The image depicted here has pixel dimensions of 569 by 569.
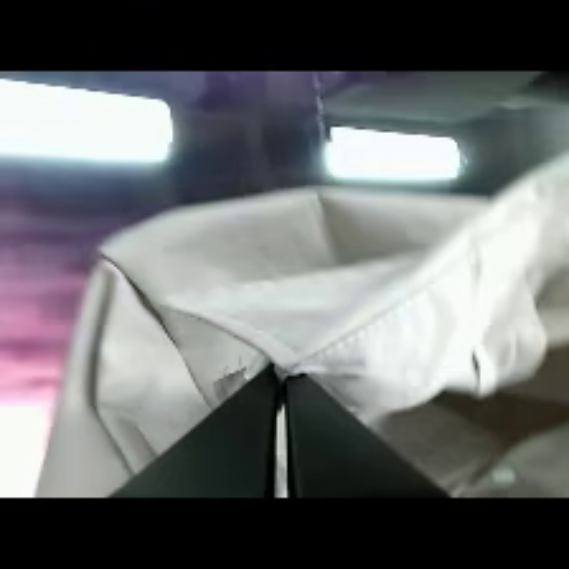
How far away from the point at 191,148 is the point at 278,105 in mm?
72

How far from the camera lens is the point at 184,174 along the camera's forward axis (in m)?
0.329

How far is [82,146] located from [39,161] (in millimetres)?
24

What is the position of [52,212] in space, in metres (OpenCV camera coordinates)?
(-0.100, -0.038, 0.285)

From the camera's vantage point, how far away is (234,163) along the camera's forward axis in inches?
13.80

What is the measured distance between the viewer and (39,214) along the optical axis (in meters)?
0.281

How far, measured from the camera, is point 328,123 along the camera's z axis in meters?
0.396

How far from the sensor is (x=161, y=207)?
0.319 meters

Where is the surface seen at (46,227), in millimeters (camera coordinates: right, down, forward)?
(-101, -31, 283)

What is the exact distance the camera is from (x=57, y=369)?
277mm

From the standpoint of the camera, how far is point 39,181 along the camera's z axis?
11.13 inches

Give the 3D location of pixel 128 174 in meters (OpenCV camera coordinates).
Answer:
(-0.070, -0.061, 0.310)

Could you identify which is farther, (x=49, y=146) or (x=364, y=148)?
(x=364, y=148)

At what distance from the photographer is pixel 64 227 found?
28.7 centimetres

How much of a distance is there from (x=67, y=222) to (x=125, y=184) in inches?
1.47

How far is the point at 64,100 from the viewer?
295 millimetres

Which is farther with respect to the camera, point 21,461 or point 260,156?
point 260,156

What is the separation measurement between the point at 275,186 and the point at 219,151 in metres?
0.042

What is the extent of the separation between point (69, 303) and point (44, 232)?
0.035 metres

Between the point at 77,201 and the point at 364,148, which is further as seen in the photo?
the point at 364,148

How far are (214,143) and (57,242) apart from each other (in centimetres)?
10.9
